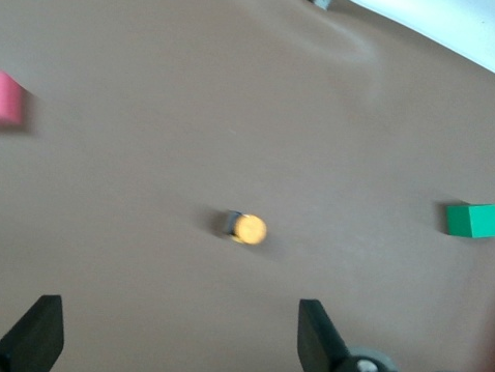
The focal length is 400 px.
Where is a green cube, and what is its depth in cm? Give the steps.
Position in the image: (468, 221)
Edge pixels: (472, 205), (473, 238)
Span in the image = √((473 − 472)² + (238 − 205)²) = 33 px
Real span ≈ 5.0 cm
Depth = focal length × real span ÷ span in the image = 400 × 5.0 ÷ 33 = 60.6 cm
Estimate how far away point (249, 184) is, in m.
0.619
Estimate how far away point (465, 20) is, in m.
0.703
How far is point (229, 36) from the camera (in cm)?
63.1
